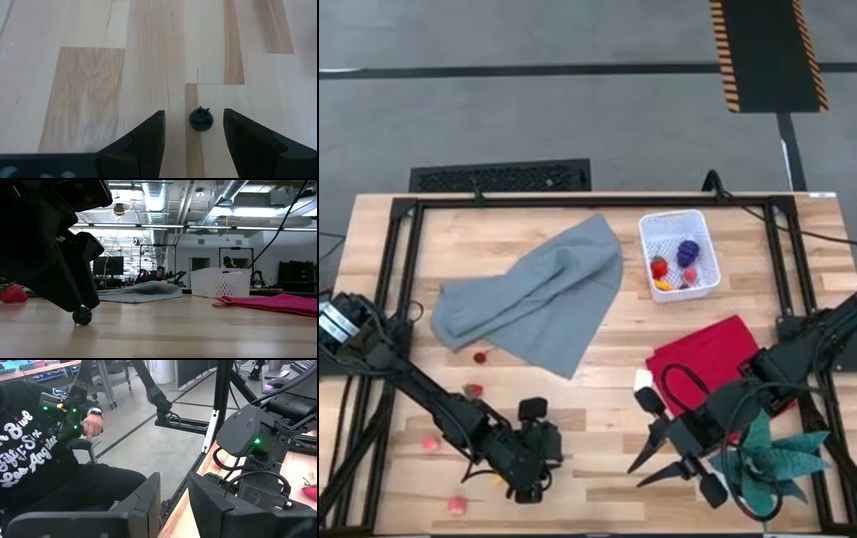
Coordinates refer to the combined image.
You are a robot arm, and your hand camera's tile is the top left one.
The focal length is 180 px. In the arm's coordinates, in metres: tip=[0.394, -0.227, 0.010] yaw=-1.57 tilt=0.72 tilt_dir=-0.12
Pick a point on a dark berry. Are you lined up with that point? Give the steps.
Dark berry: pixel (200, 119)
Where the gripper would land, going straight down: (191, 119)
Gap right in the picture ≈ 0.005 m
Gap up in the picture ≈ 0.000 m
Picture right, in the arm's axes = (cos(yaw), sin(yaw)) = (cos(-1.57), sin(-1.57)) = (0.001, -1.000)
Picture up, in the arm's axes = (-sin(yaw), cos(yaw)) = (1.000, 0.001)
Move = gap right · picture right + gap up · picture up = 0.005 · (0.001, -1.000) + 0.000 · (1.000, 0.001) = (0.000, -0.005) m
Goal = tip + move = (0.394, -0.227) + (0.000, -0.005) = (0.394, -0.232) m
Length of the move = √(0.000² + (-0.005)²) = 0.005 m
Lined up (within 0.02 m)? 0.005 < 0.02, so yes
